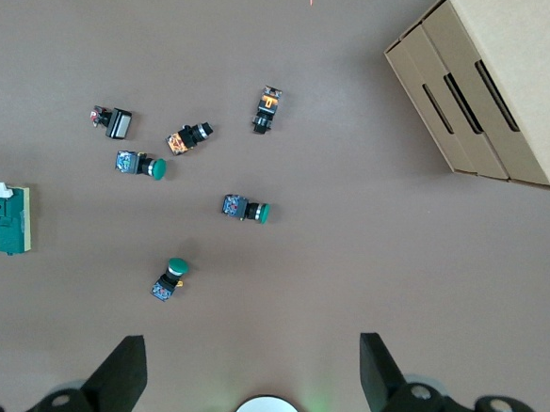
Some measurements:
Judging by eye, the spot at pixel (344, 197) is 65.7 cm from the camera.
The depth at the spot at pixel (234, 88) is 62.9 cm.
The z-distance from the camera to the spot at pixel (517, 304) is 68.1 cm.
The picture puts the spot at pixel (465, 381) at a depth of 71.3 cm.
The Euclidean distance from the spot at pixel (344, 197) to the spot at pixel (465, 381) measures 44.8 cm.
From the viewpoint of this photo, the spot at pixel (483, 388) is 71.4 cm away.
